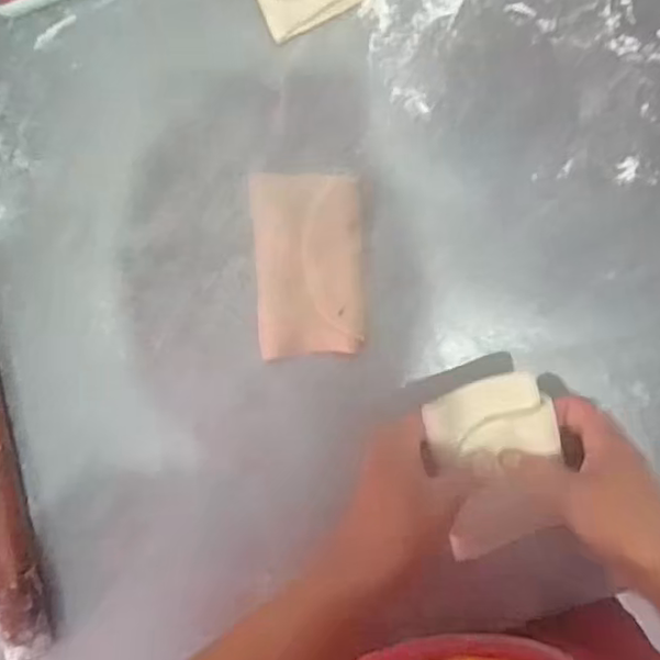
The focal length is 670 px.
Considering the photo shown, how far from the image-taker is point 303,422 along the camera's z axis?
510 millimetres

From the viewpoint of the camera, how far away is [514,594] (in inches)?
20.94

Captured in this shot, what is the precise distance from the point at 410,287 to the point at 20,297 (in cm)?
30.4

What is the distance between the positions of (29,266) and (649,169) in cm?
48.7

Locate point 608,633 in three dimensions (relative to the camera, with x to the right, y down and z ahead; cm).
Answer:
(20.3, 22.0, 50.2)

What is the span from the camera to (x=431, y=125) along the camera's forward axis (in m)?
0.522

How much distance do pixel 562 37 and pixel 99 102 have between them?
0.370 m

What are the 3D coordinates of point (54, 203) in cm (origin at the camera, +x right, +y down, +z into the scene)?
(-21.9, -10.1, 52.5)

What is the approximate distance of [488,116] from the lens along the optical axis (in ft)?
1.707

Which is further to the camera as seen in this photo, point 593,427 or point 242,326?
point 242,326

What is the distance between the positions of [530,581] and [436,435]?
0.553ft

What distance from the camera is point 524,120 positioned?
519 millimetres

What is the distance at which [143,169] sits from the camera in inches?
20.58

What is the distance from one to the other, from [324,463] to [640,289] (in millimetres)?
272

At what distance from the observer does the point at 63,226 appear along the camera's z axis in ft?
1.713

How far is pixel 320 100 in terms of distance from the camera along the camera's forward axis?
0.526 m

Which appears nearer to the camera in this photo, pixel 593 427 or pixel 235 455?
pixel 593 427

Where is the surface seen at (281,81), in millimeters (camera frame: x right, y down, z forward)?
(-39, -198, 526)

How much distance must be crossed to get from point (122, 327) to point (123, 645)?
0.230 metres

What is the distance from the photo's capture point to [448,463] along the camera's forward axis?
44.2cm

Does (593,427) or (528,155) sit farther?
(528,155)
